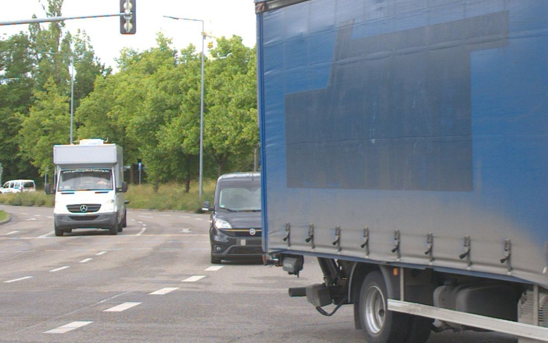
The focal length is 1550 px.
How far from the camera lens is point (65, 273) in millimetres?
29546

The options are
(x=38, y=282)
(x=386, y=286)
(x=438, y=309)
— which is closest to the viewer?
(x=438, y=309)

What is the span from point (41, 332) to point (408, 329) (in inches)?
185

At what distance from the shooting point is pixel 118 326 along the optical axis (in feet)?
60.2

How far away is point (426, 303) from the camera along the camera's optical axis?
14.8 metres

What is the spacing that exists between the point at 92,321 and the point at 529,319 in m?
7.73

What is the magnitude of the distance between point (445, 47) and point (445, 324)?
2.43 meters

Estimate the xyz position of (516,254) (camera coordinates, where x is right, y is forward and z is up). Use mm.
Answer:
(1935, 12400, -657)

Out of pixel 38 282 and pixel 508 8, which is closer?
pixel 508 8

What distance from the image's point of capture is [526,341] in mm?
12439

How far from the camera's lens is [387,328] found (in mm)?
15268

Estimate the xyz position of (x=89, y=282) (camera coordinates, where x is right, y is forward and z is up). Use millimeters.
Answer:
(-3165, 26612, -1887)

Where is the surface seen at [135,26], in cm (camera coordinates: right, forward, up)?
(-374, 4199, 390)

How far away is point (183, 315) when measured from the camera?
782 inches

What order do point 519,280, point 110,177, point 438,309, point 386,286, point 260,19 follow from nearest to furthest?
point 519,280 < point 438,309 < point 386,286 < point 260,19 < point 110,177

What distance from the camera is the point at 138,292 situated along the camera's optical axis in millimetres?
24280

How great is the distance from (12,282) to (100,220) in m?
21.1

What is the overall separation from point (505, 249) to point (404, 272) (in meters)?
2.75

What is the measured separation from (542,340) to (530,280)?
48cm

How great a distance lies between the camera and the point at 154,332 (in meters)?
17.7

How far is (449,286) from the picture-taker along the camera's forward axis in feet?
46.7

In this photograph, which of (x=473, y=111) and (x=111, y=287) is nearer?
(x=473, y=111)

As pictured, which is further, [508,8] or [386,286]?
[386,286]
